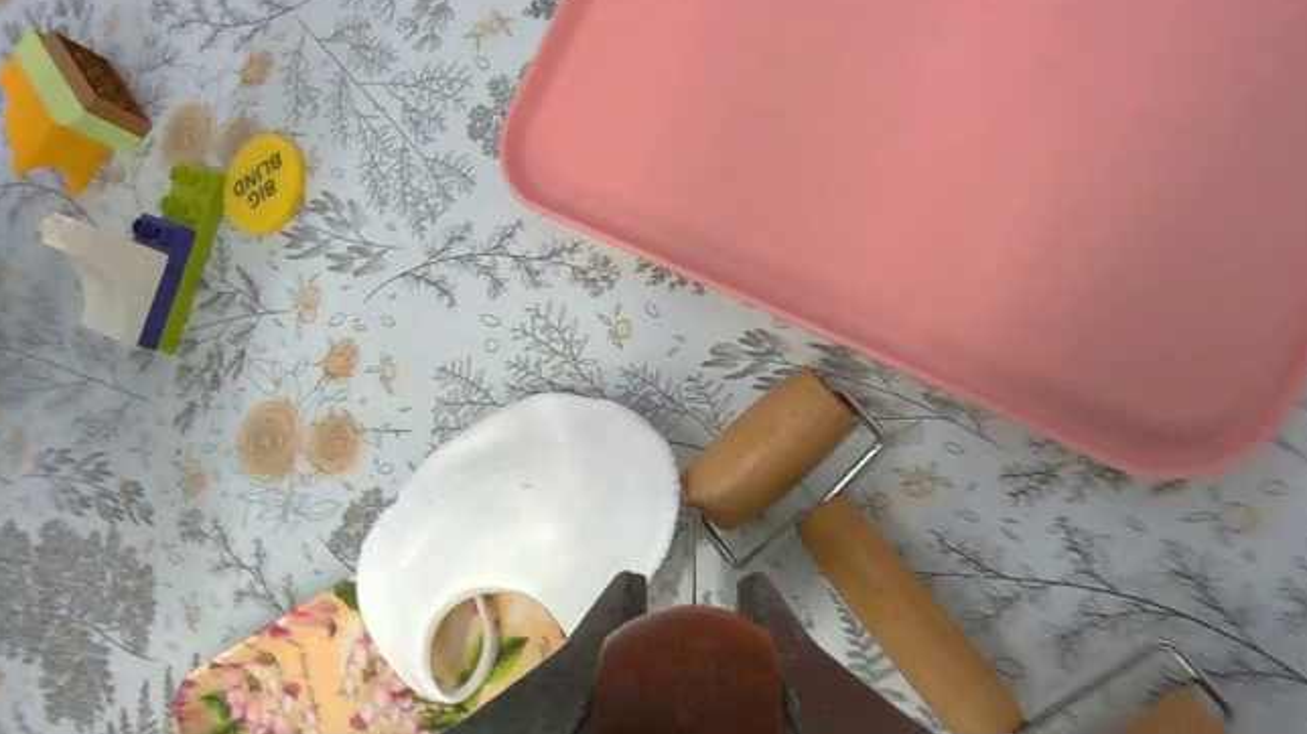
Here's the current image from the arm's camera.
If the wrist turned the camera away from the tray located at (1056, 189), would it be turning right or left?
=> left
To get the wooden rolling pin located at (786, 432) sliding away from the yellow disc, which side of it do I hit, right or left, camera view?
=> left
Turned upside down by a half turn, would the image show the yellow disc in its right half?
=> yes
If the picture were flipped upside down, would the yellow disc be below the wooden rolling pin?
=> yes
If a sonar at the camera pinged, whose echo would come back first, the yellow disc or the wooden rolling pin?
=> the wooden rolling pin
